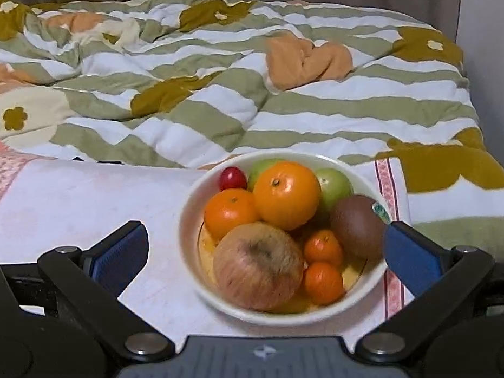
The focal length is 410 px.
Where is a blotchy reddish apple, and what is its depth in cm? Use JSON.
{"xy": [257, 265], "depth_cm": 28.8}
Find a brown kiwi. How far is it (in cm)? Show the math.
Pixel: (359, 227)
Edges: (353, 255), (361, 194)
Apparent size = sqrt((361 - 353)**2 + (255 - 194)**2) = 62 px
Actual size ~ 5.3 cm
Distance = focal length * actual size / apparent size = 410 * 5.3 / 62 = 35.0 cm
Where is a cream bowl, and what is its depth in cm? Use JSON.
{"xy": [188, 230], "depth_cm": 37.2}
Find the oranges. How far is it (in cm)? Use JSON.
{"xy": [287, 195], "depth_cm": 33.2}
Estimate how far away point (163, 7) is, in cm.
126.9
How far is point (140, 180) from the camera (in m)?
0.458
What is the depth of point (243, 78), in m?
0.888
